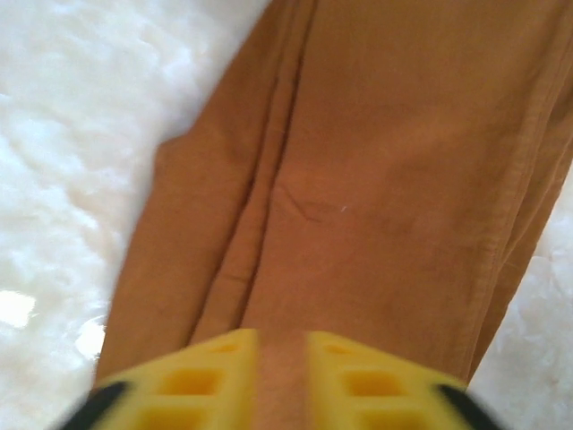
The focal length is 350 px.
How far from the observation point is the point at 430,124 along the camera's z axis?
244 mm

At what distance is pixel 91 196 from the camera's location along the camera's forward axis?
208 mm

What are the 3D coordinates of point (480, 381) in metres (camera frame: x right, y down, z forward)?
(0.179, 0.146, 0.313)

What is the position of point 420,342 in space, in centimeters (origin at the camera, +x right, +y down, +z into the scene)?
(11.0, 9.8, 27.6)

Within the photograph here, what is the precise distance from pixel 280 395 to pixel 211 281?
0.105 metres

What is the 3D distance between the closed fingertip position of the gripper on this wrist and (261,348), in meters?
0.162

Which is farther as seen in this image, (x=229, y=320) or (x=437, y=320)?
(x=437, y=320)

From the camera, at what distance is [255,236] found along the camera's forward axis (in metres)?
0.225

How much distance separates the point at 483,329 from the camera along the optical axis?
0.943ft

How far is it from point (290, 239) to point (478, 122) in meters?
0.163

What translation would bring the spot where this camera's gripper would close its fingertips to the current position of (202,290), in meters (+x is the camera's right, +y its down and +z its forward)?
(-0.050, 0.011, 0.128)

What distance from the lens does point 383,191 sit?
0.248 m

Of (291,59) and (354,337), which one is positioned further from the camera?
(354,337)

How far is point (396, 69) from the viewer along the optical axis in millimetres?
229

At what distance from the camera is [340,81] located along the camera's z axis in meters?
0.222

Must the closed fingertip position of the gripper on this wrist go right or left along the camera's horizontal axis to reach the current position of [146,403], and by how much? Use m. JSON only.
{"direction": "left", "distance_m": 0.024}

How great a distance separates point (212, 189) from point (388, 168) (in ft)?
0.396

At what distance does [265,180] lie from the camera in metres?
0.221

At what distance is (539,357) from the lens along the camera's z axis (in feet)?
1.070

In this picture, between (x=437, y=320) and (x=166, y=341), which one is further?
(x=437, y=320)

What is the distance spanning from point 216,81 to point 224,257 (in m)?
0.108

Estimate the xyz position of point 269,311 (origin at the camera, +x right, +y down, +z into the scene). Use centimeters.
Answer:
(-0.7, 6.3, 24.0)

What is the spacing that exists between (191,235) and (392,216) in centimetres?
14.2

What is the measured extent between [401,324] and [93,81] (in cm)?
26.5

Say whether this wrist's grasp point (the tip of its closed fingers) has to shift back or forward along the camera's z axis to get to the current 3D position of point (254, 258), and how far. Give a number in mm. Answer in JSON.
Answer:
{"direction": "forward", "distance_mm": 135}
